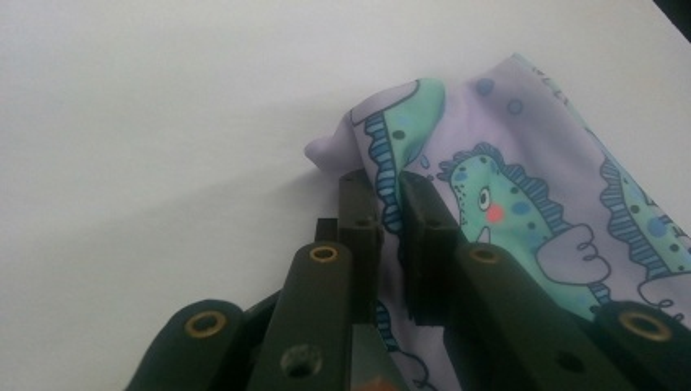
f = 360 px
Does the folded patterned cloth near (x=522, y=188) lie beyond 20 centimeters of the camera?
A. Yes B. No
B
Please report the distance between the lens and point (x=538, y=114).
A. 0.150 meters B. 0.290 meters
A
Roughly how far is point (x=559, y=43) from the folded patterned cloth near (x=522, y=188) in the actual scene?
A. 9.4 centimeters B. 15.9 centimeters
B
